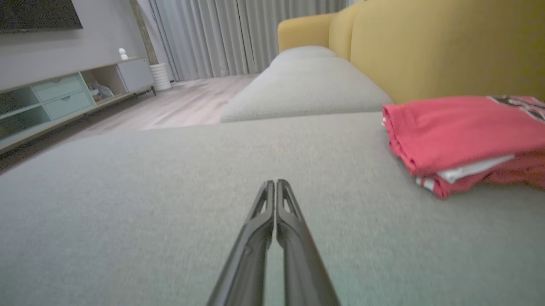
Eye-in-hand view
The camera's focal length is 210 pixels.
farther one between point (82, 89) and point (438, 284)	point (82, 89)
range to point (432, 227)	0.18 meters
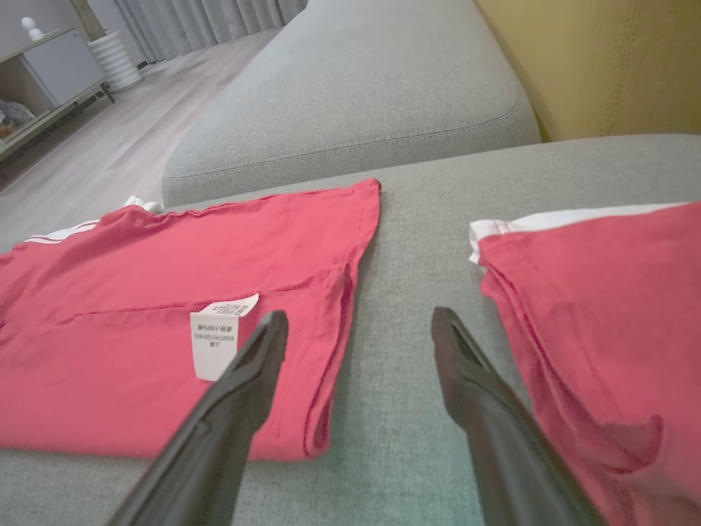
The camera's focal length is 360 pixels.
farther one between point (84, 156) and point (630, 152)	point (84, 156)
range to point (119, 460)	0.16 meters
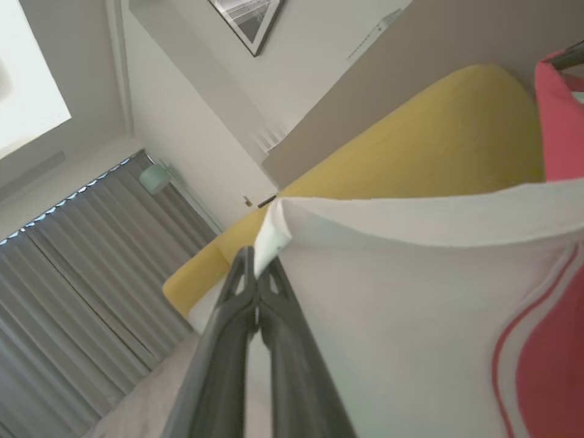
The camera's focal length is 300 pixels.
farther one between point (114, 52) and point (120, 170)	point (120, 170)
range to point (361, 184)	0.96 meters
